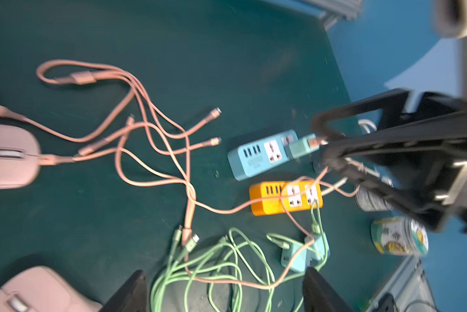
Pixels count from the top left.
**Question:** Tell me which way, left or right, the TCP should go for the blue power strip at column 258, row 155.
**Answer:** right

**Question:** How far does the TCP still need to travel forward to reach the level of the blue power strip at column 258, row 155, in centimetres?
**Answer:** 25.8

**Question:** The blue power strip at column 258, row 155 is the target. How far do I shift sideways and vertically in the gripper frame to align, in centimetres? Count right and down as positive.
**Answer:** (5.6, 8.6)

